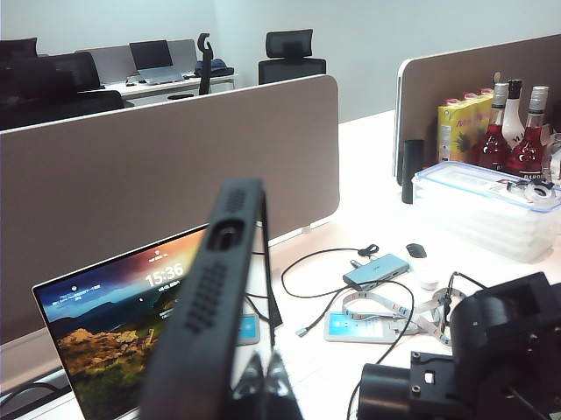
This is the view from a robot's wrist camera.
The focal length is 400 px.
lens-to-point at (x=166, y=74) distance = 4103 millimeters
the point at (x=185, y=36) range from camera = 4730 millimeters
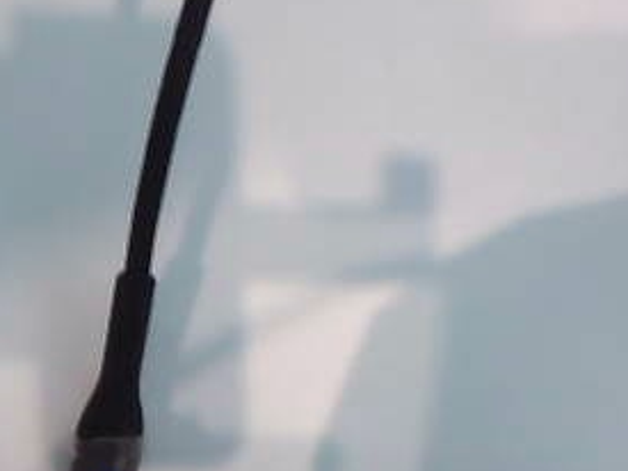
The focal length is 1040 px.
lens-to-point at (x=608, y=460) distance = 171 millimeters
the point at (x=103, y=74) range from camera = 148 millimeters
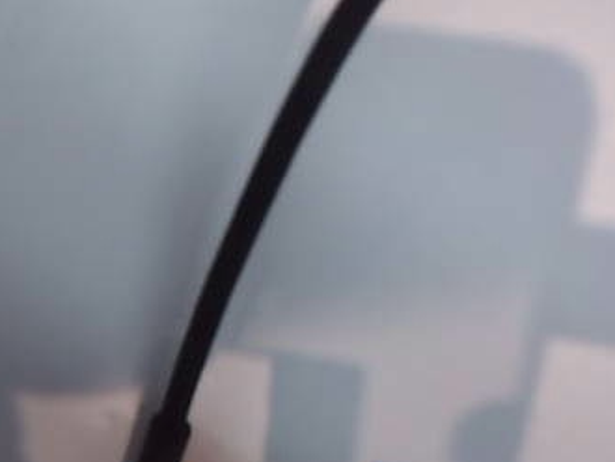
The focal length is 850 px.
lens-to-point at (x=369, y=163) distance = 102 millimeters
the point at (x=71, y=325) range from camera = 113 millimeters
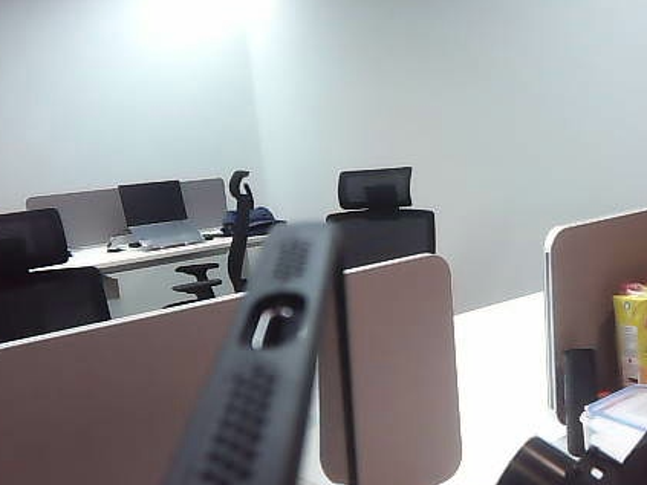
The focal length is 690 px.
lens-to-point at (x=314, y=28) distance = 4257 millimeters
the point at (x=487, y=11) range from camera = 3019 millimeters
